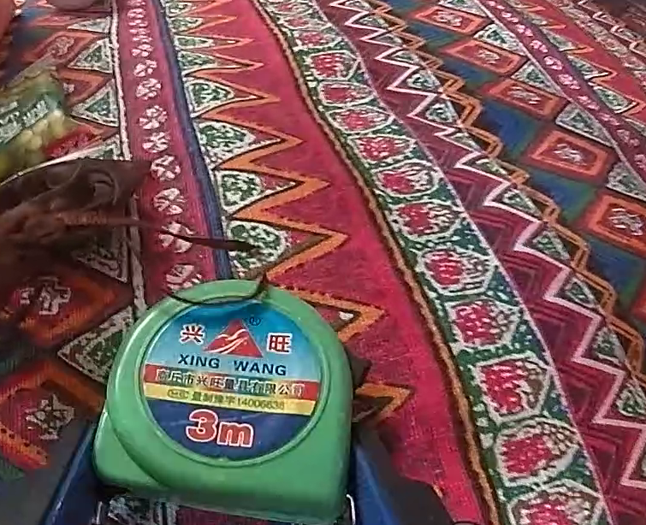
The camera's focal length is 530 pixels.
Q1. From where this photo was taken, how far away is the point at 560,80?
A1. 25.2 cm

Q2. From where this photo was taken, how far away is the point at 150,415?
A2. 9.5 cm

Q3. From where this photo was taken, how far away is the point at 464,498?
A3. 11.1 cm

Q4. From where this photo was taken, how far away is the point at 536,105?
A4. 22.8 cm

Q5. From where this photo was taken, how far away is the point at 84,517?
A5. 8.3 cm

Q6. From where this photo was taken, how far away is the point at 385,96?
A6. 21.7 cm

